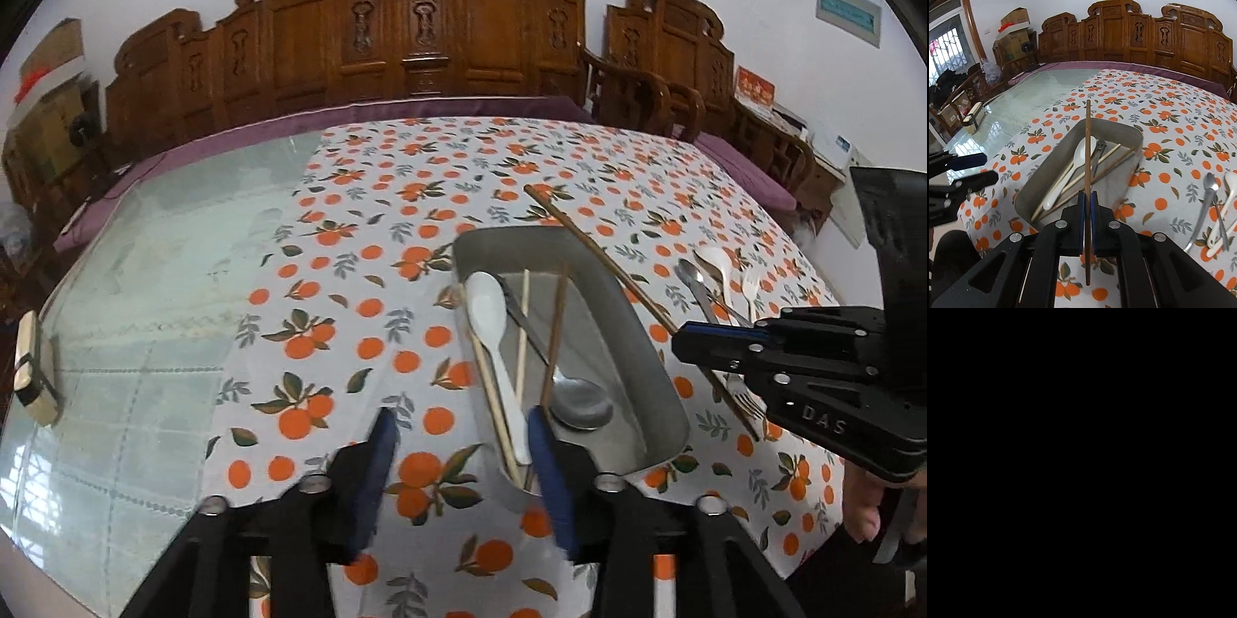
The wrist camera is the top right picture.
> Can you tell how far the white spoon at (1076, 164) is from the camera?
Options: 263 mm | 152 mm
263 mm
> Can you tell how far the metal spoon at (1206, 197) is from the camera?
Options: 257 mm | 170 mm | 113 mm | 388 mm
170 mm
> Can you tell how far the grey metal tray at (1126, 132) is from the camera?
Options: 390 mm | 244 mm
244 mm
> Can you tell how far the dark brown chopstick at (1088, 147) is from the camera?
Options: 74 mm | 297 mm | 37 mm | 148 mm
148 mm
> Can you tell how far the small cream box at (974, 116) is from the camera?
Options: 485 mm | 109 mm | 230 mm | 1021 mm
485 mm
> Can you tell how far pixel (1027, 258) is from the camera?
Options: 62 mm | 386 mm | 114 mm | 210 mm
62 mm
